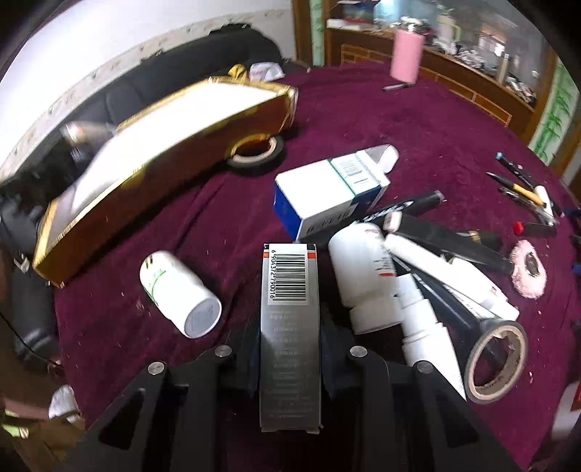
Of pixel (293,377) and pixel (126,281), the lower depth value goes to pixel (293,377).
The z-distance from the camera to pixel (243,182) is 7.8 in.
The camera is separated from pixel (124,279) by 6.1 in.
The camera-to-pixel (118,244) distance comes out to 6.9 in.
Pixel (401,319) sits 4.4 in from the camera.
